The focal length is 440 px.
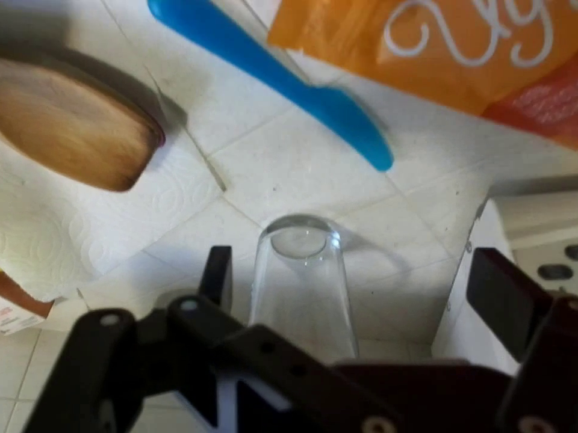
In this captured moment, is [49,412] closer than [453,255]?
Yes

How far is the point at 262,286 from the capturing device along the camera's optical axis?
33.6cm

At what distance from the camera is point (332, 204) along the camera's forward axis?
1.104 ft

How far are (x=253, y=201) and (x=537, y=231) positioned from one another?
0.19 m

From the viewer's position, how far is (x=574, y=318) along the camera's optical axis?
0.12 m

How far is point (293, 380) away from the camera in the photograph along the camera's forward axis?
0.08m

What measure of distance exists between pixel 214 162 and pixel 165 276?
171 millimetres

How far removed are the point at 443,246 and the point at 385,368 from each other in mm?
303

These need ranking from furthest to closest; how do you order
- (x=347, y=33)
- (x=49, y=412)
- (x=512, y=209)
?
1. (x=512, y=209)
2. (x=347, y=33)
3. (x=49, y=412)

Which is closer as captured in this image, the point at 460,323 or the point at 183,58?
the point at 183,58

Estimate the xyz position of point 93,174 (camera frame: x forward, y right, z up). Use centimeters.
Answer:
(26.2, -11.9, 2.5)

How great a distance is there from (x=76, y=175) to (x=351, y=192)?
7.29 inches

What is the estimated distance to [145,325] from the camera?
114 mm

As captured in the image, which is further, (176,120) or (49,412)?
(176,120)

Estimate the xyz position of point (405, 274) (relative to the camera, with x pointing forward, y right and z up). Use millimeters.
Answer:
(420, 108, -55)

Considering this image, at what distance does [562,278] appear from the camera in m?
0.26

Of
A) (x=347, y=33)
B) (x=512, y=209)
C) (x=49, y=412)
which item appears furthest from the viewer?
(x=512, y=209)

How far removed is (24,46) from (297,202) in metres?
0.20

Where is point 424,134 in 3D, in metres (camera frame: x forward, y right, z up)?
(0.282, 0.084, 0.051)

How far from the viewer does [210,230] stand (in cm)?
36.2

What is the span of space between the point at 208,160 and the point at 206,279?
7.05 inches

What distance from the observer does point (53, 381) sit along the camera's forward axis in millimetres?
86

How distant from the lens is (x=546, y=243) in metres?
0.27
